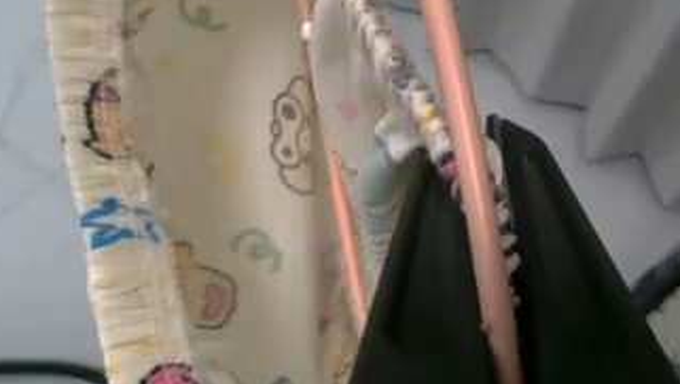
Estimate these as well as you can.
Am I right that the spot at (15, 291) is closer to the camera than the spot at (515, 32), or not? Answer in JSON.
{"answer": true}
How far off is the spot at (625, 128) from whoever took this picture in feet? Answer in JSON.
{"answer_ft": 4.3}
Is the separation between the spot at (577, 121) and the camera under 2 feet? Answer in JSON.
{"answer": false}
